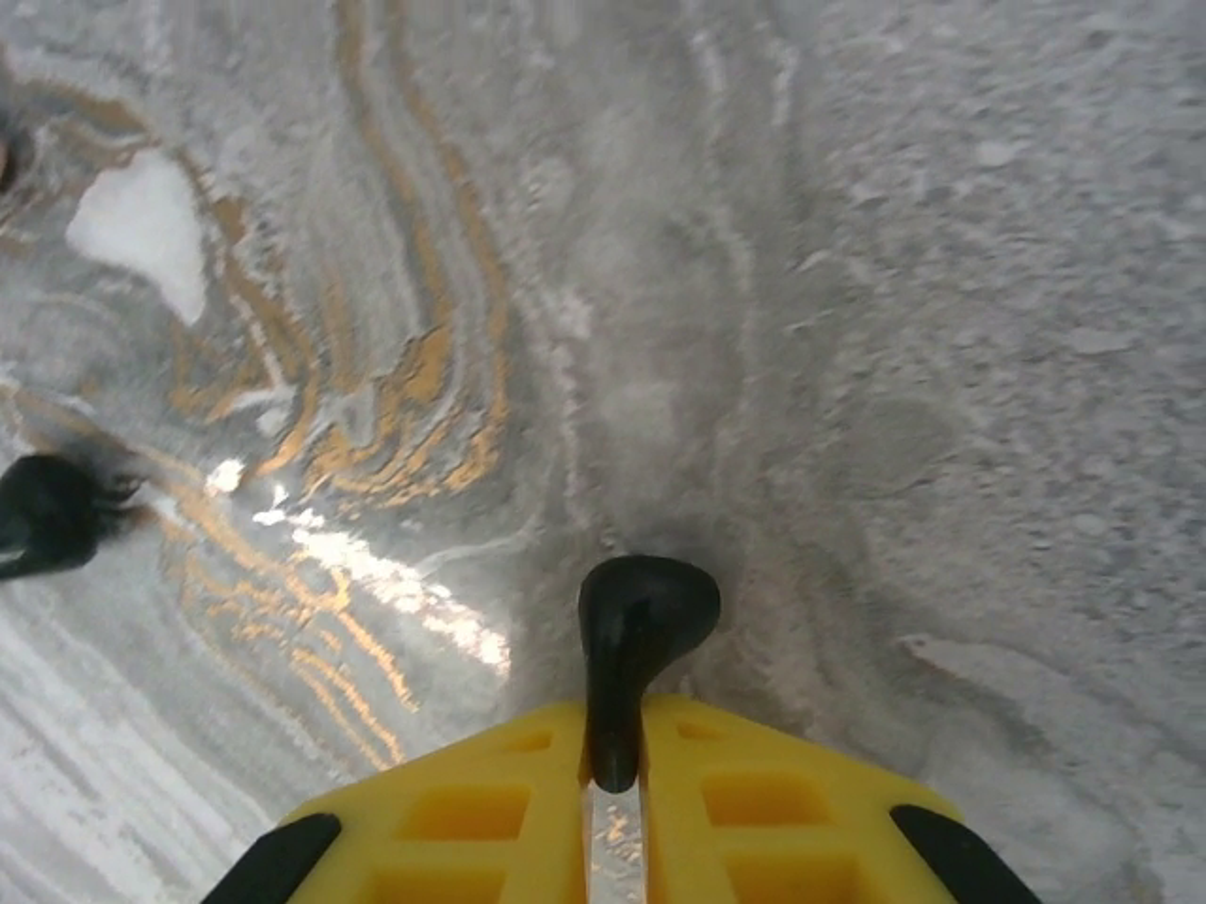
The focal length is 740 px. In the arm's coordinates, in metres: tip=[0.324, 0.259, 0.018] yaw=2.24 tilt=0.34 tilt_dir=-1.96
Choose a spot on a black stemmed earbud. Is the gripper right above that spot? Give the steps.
Black stemmed earbud: pixel (637, 613)
Going straight down, the gripper lands at: (613, 731)
Offset right in the image: about 0.004 m
Offset up in the image: about 0.017 m
Image right, in the arm's axes = (cos(yaw), sin(yaw)) = (cos(2.24), sin(2.24)) = (-0.620, 0.784)
Image up, in the arm's axes = (-sin(yaw), cos(yaw)) = (-0.784, -0.620)
Move = offset right * image right + offset up * image up = 0.004 * (-0.620, 0.784) + 0.017 * (-0.784, -0.620) = (-0.016, -0.007) m
Goal = tip + move = (0.324, 0.259) + (-0.016, -0.007) = (0.308, 0.252) m
Length of the move = sqrt((-0.016)^2 + (-0.007)^2) = 0.017 m
Lined up (within 0.02 m)? 0.017 < 0.02, so yes
